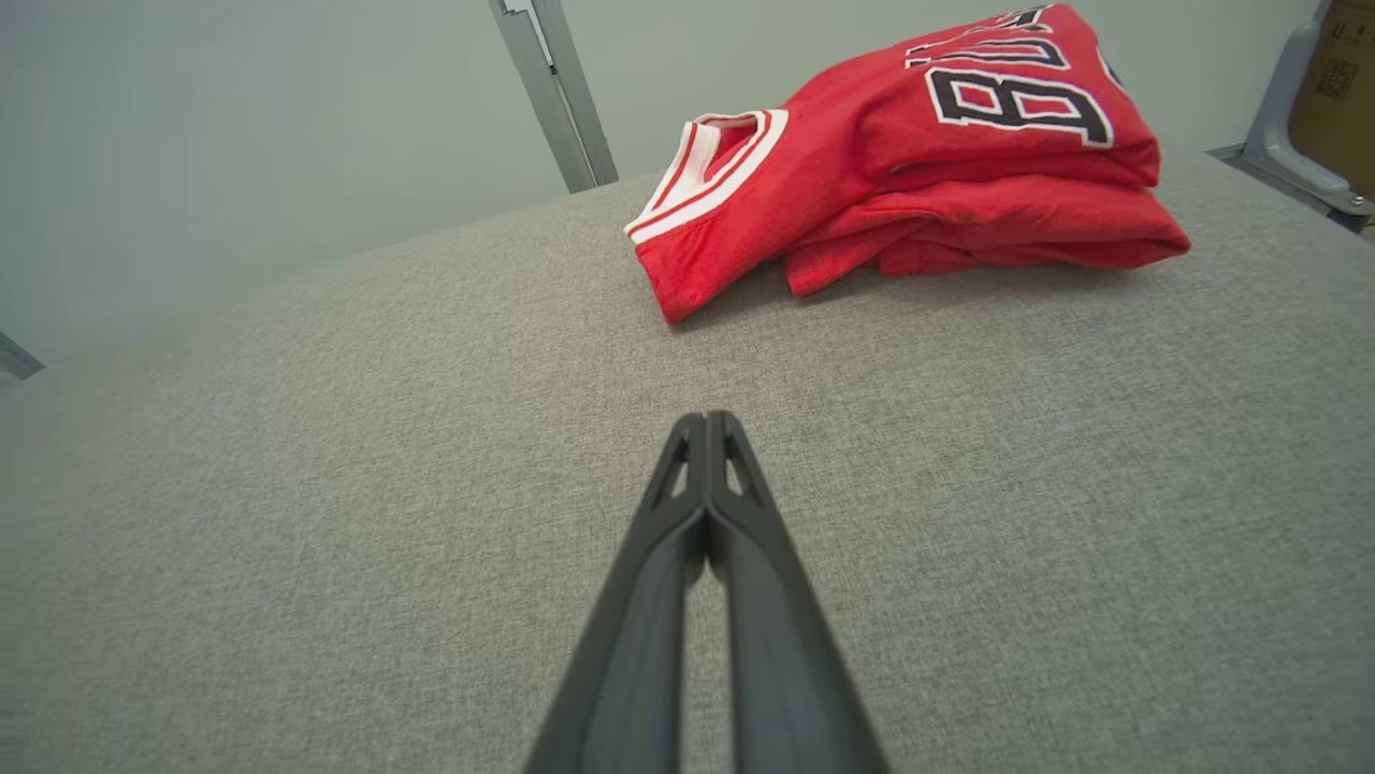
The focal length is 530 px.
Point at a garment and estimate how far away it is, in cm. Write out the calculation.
Pixel: (913, 152)
Edges: (626, 227), (1147, 125)
Size in the image = sqrt((1147 - 626)**2 + (227 - 125)**2) = 531 px
Actual size ~ 21.2 cm
Depth = focal length * actual size / size in the image = 530 * 21.2 / 531 = 21.2 cm
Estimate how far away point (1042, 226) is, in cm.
19.5
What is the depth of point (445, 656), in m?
0.167
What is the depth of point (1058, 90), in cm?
19.9
